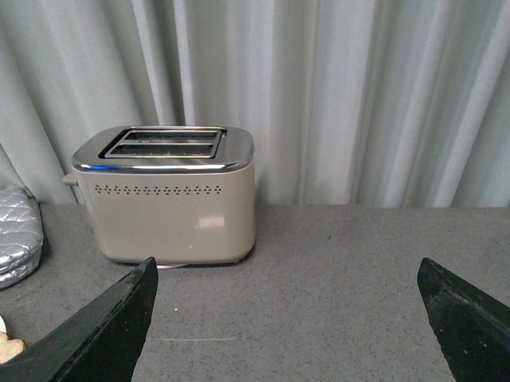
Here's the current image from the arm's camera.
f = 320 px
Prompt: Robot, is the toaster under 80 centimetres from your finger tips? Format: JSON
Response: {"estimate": true}

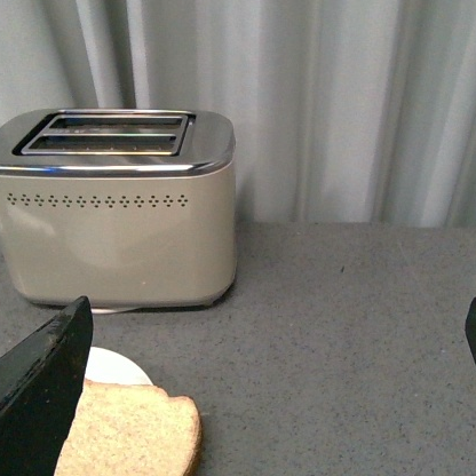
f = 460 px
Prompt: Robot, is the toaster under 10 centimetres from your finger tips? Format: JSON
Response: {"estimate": false}

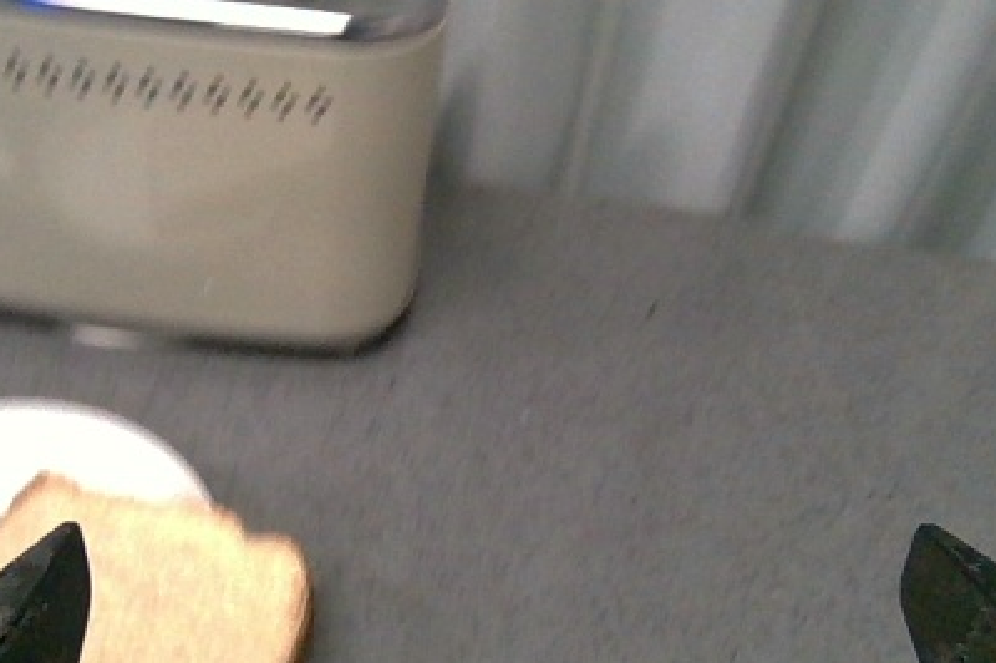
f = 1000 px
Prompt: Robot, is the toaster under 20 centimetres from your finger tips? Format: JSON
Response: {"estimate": false}

